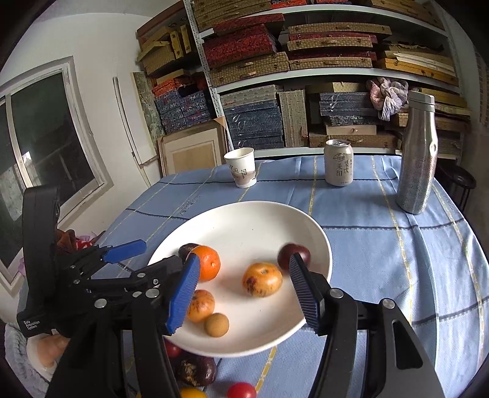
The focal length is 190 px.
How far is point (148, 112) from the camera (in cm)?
131.8
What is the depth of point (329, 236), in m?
0.27
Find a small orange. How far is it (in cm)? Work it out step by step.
Location: (207, 256)
Edge pixels: (202, 245), (211, 279)
Size in pixels = √((211 - 202)² + (279 - 245)²) = 35 px
Physical size ≈ 4.6 cm
Distance from the camera = focal length · physical size / size in pixels = 190 · 4.6 / 35 = 25.0 cm
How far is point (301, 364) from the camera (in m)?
0.13
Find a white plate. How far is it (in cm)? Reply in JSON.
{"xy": [247, 232], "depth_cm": 31.2}
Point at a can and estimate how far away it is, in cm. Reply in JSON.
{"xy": [338, 152], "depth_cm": 32.5}
